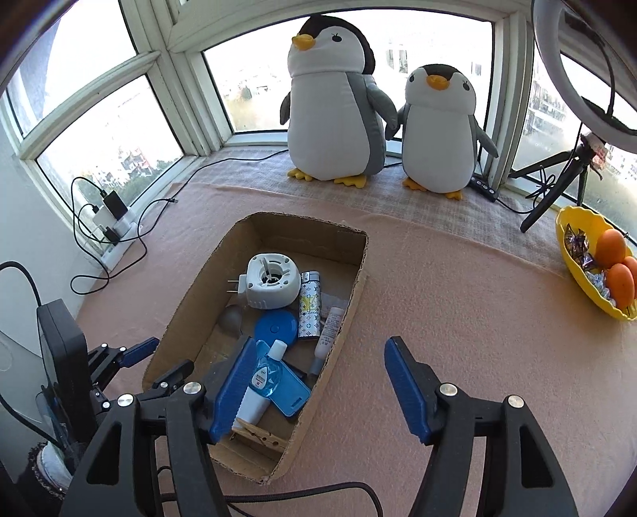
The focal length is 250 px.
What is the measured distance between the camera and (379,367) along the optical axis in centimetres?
23.5

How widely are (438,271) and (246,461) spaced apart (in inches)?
11.81

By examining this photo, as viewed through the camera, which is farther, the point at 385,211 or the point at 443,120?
the point at 385,211

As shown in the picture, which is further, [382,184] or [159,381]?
[382,184]

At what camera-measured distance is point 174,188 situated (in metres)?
0.525

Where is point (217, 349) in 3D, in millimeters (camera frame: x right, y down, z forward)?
(-123, 88, 270)

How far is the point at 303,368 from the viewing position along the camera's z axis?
0.795 ft

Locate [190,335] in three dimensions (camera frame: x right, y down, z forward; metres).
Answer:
(-0.152, 0.069, 0.254)

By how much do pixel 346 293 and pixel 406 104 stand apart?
0.294 metres

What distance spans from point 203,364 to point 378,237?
0.279 m

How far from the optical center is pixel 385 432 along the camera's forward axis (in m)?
0.197

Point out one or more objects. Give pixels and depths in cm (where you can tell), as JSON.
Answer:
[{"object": "pink-covered bench", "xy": [458, 299], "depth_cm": 25.8}, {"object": "yellow bowl", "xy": [572, 263]}]

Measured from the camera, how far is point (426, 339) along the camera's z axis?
9.49 inches

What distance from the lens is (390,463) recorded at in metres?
0.178

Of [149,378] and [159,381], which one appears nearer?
[159,381]

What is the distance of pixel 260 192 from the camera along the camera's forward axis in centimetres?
43.1

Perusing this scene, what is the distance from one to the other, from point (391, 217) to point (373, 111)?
0.176m

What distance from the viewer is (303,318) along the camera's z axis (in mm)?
257
